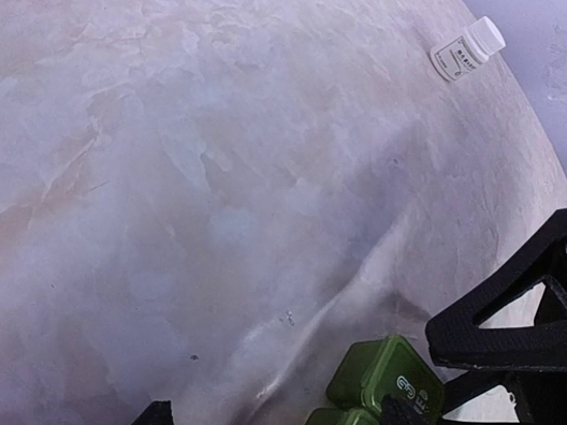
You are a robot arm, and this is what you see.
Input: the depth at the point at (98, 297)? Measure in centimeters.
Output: 9.5cm.
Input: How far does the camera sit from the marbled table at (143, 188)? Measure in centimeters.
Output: 11.3cm.
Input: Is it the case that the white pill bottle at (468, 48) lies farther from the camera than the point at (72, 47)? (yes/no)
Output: Yes.
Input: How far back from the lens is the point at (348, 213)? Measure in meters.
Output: 0.161m.
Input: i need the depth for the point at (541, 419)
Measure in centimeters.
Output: 12.3cm.
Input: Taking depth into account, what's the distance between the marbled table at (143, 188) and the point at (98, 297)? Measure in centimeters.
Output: 3.7cm.
